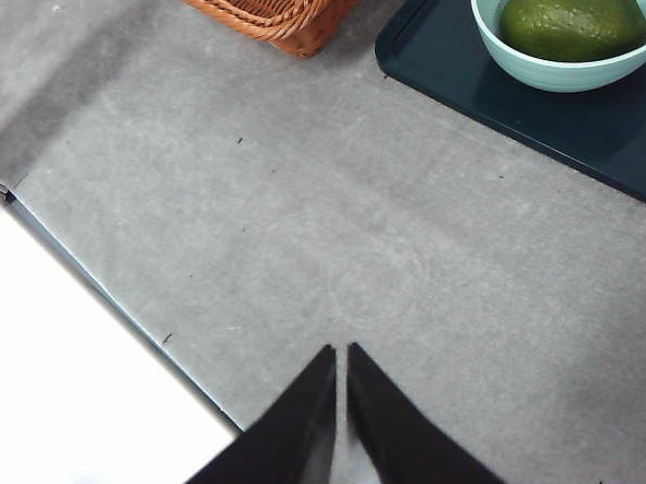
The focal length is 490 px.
> Depth estimate for pixel (329, 106), please.
[A] 0.373 m
[B] 0.231 m
A
> Estimate depth: pixel (211, 31).
[A] 0.439 m
[B] 0.310 m
A
> Does pixel (345, 34) appear deeper in the image than pixel (636, 205)?
[A] Yes
[B] No
A
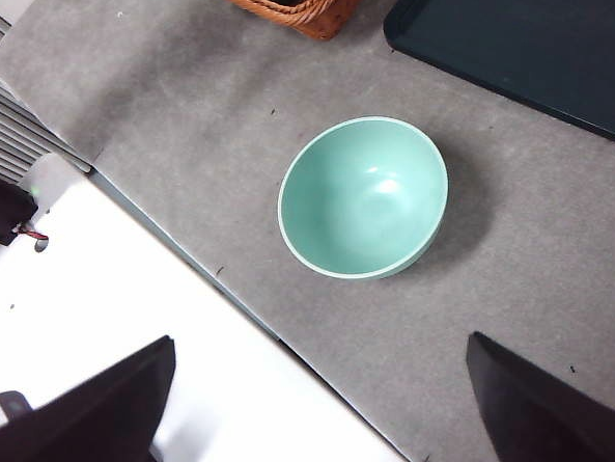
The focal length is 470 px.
> Depth estimate for pixel (275, 367), please.
[A] 0.746 m
[B] 0.358 m
B
> Estimate depth: pixel (204, 426).
[A] 0.364 m
[B] 0.168 m
A
> Does pixel (606, 85) appear deeper in the image than pixel (120, 195)?
[A] Yes
[B] No
B
